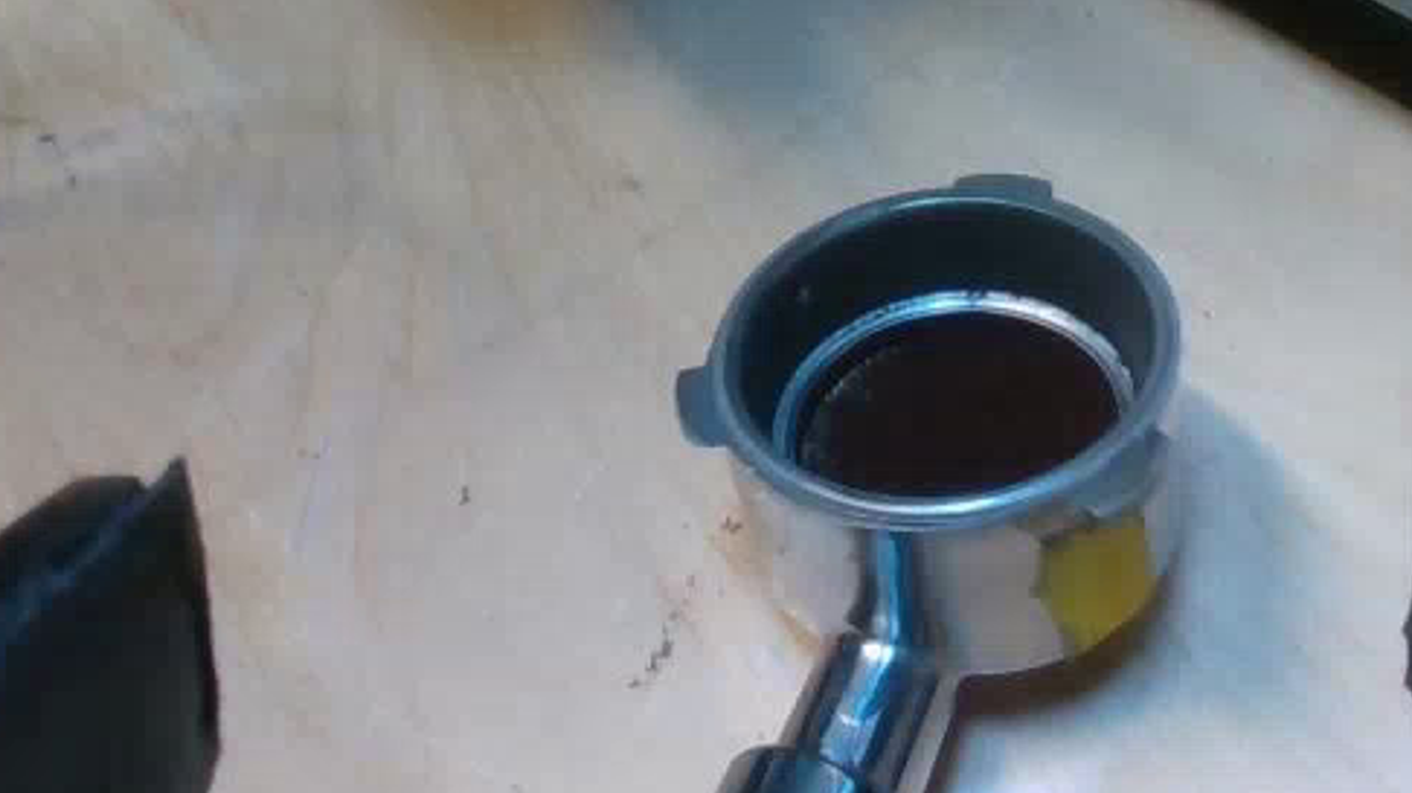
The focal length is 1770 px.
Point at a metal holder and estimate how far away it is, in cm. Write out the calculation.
Pixel: (934, 387)
Edges: (928, 193), (928, 777)
Apparent span = 777 − 193 = 584 px
Real span ≈ 7.6 cm
Depth = focal length × real span ÷ apparent span = 1770 × 7.6 ÷ 584 = 23.0 cm
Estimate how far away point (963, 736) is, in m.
0.229
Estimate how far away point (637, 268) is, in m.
0.292
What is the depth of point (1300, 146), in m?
0.297
